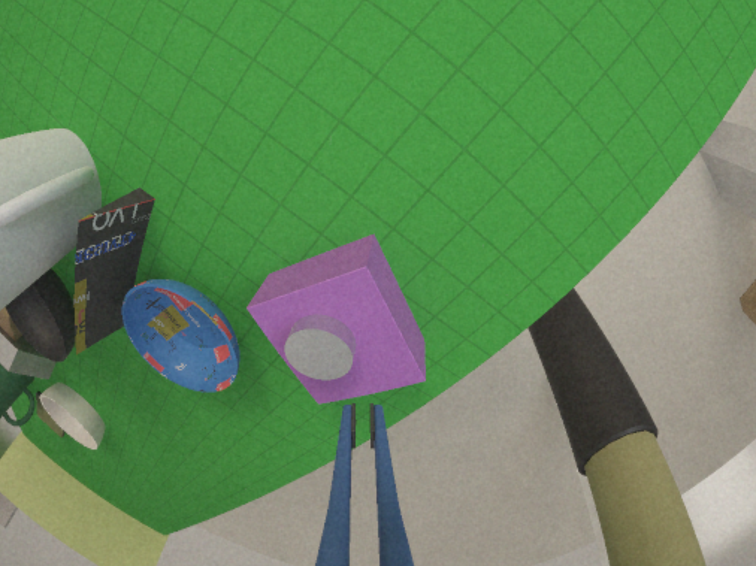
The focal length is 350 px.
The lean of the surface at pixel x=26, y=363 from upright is 0°.
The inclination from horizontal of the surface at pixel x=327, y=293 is 0°.
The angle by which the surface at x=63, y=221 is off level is 86°.
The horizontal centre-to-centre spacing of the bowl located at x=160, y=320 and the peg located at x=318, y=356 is 0.11 m.
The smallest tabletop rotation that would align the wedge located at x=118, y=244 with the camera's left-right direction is 56°.
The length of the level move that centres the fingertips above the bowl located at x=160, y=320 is 0.13 m.
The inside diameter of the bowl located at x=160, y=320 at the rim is 0.09 m.
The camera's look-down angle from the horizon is 58°.
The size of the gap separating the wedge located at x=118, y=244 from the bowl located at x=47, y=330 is 0.04 m.
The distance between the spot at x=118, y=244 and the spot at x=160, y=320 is 0.07 m.
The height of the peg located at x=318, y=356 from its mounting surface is 0.01 m.
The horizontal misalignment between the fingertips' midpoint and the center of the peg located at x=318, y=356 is 0.03 m.
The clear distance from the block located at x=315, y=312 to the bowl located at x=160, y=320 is 0.03 m.
